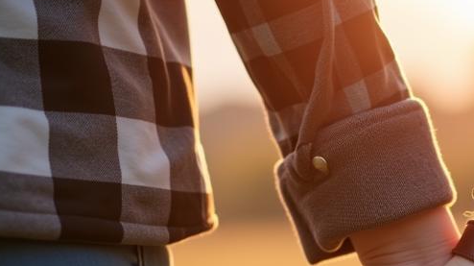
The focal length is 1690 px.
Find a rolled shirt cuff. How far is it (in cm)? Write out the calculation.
Pixel: (362, 177)
Edges: (292, 218), (433, 135)
Apparent span = sqrt((433 - 292)**2 + (218 - 135)**2) = 164 px
Actual span ~ 8.6 cm
Depth = focal length * actual span / apparent span = 1690 * 8.6 / 164 = 88.6 cm
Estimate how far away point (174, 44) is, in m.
0.822
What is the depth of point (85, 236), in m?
0.743
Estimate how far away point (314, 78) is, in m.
0.869
